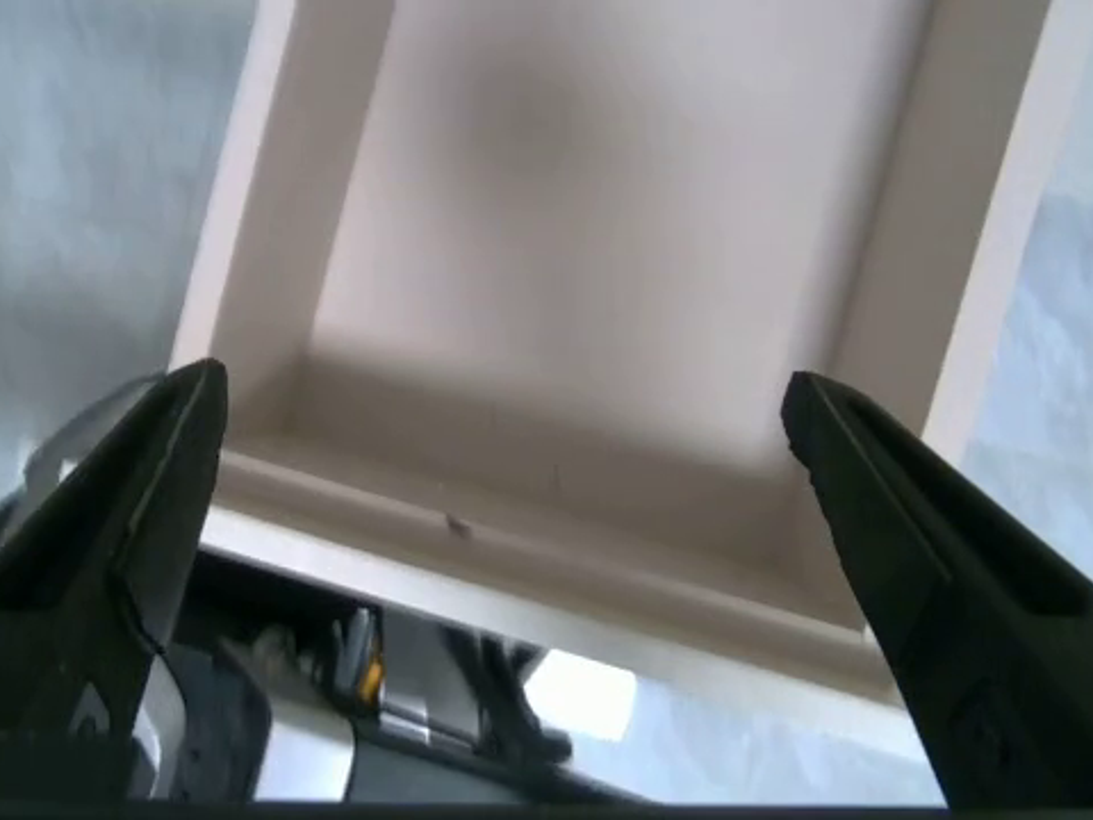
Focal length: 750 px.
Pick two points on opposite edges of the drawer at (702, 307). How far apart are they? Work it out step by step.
Physical span: about 37.2 cm
Opposite edges: (212, 189), (984, 375)
Span in the image = sqrt((984 - 212)^2 + (375 - 189)^2) = 794 px
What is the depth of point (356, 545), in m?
0.33
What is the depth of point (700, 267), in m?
0.47
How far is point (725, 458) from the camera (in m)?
0.47
